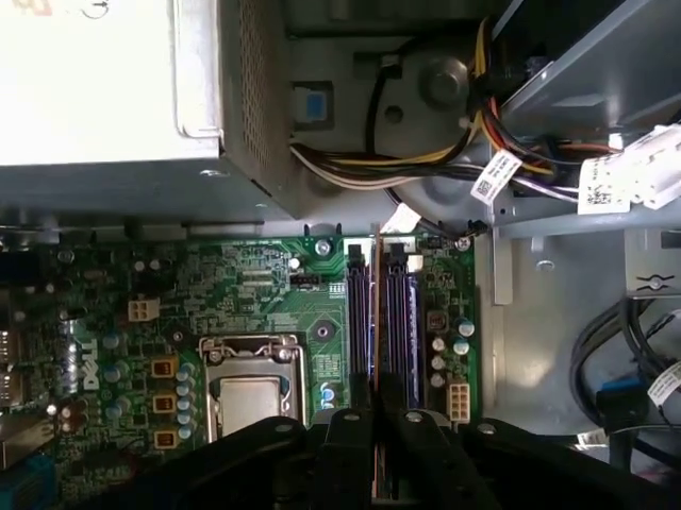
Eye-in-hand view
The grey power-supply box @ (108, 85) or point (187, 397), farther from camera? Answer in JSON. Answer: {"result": "point (187, 397)"}
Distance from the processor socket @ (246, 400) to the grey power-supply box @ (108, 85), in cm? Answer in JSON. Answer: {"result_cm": 17.4}
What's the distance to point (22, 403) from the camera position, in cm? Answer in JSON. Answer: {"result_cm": 21.3}
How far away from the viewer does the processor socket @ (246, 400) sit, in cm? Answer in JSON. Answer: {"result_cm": 21.3}
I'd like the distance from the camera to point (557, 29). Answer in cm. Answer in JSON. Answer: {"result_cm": 13.4}
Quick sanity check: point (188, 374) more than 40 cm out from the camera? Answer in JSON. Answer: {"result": false}
